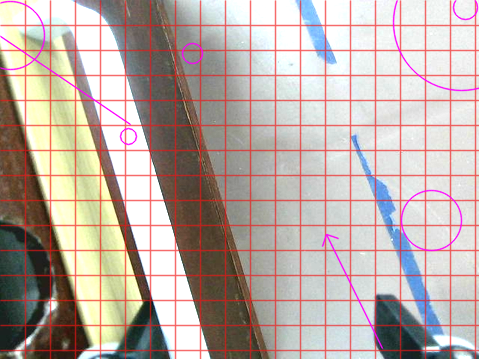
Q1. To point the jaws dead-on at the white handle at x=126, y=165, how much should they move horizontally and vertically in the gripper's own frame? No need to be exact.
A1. Left: 0.05 m; up: 0.07 m.

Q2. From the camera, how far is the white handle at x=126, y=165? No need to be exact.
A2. ~0.11 m.

